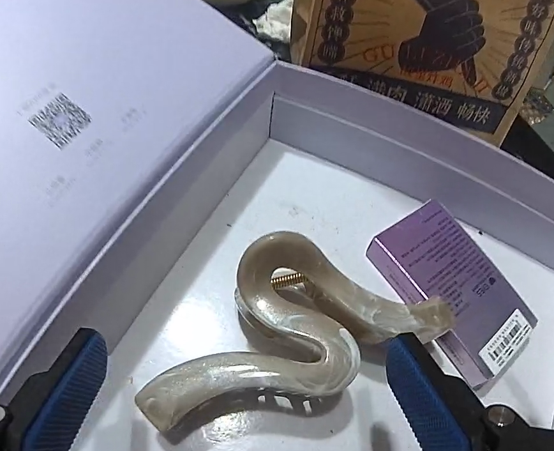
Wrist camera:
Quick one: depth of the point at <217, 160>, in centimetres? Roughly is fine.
18

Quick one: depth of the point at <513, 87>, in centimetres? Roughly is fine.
21

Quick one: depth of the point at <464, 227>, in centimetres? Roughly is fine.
22

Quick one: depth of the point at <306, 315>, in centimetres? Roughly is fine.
14

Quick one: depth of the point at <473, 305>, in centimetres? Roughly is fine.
17

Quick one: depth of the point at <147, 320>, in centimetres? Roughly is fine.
17

